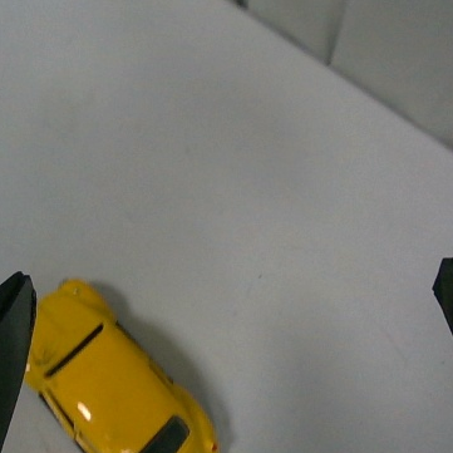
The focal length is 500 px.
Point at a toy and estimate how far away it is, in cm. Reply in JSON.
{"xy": [117, 384], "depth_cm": 19.0}
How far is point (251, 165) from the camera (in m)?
0.305
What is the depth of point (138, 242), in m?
0.273
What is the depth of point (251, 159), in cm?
30.7
